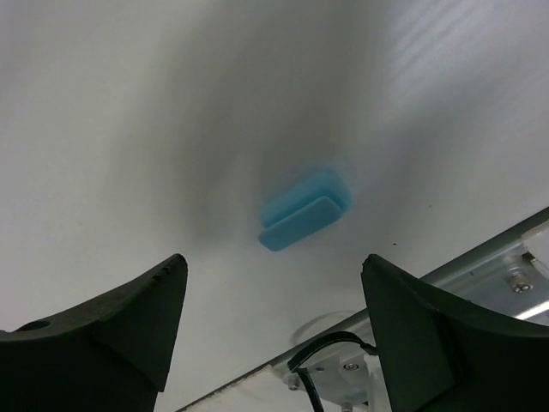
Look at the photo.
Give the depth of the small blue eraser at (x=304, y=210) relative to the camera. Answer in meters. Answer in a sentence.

The camera is separated from the small blue eraser at (x=304, y=210) by 0.144 meters.

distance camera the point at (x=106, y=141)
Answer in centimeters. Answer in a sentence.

In this image, the depth of the point at (x=106, y=141) is roughly 14.4 centimeters.

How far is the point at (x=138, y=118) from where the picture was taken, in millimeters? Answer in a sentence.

The point at (x=138, y=118) lies at roughly 137 millimeters from the camera.

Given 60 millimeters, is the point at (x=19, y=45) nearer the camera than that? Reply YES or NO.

NO

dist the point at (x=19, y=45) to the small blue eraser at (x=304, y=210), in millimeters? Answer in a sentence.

The estimated distance from the small blue eraser at (x=304, y=210) to the point at (x=19, y=45) is 123 millimeters.

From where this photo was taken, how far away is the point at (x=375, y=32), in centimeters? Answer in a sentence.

Looking through the camera, the point at (x=375, y=32) is about 11.2 centimeters away.

